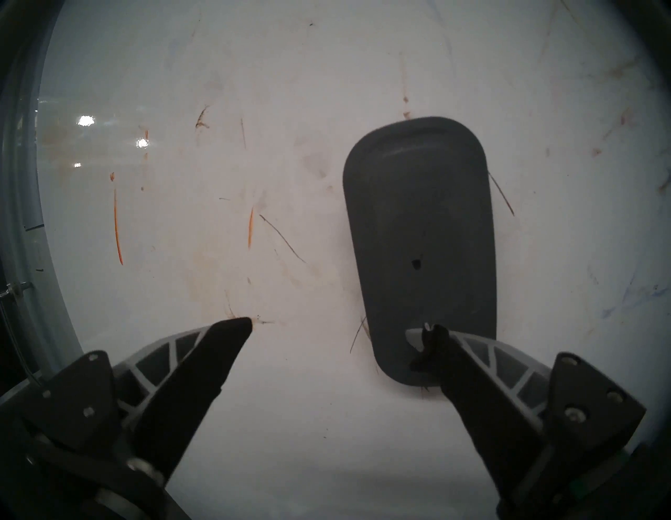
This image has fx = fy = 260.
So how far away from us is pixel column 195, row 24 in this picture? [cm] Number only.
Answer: 12.5
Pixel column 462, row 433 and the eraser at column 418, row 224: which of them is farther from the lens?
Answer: pixel column 462, row 433
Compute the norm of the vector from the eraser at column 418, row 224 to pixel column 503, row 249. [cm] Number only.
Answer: 5.3
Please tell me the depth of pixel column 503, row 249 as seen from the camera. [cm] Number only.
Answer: 11.8
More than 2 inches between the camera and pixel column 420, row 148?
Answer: yes
